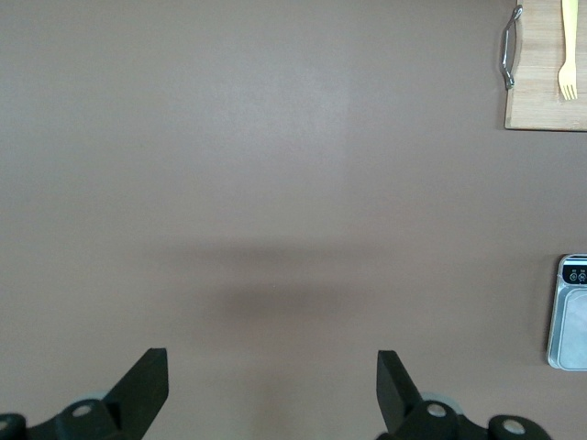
the depth at pixel (313, 351)?
A: 313 mm
B: 611 mm
C: 82 mm
D: 161 mm
-> B
Under 900 mm from the camera, pixel (168, 255)?
A: No
B: Yes
-> B
Pixel (241, 403) farther than pixel (204, 47) by?
A: 20 mm
B: 93 mm
C: 43 mm
D: 202 mm
-> B
Measure pixel (204, 47) to pixel (79, 160), straight line.
A: 530 mm
B: 373 mm
C: 262 mm
-> C
Is pixel (79, 160) less than 300 mm out from the lens?
A: No
B: Yes
-> A
